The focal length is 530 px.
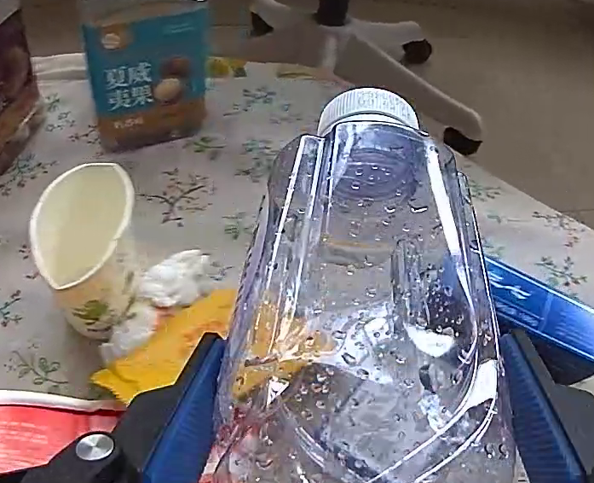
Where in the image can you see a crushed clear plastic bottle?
(366, 374)

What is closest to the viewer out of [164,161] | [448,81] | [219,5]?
[164,161]

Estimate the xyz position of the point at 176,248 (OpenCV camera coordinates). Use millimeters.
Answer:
(-80, 5, 346)

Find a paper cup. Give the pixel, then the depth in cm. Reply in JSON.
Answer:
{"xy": [82, 235], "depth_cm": 26.0}

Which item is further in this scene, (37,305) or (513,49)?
(513,49)

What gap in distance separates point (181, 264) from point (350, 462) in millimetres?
242

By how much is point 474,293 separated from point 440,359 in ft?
0.065

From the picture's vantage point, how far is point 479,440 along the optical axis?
0.293 ft

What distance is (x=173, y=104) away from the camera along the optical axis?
1.276 ft

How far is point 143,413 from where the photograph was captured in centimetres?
9.2

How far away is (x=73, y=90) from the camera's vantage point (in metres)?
0.445

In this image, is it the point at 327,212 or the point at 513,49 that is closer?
the point at 327,212

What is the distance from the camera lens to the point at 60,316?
0.307 m

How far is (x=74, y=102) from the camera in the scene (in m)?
0.436

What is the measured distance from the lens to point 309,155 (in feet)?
0.447

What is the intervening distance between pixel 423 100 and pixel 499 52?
19.76 inches

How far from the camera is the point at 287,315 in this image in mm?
107

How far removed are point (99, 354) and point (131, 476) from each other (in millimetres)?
237

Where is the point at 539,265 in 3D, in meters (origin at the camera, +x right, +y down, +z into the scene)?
(0.181, 0.020, 0.364)
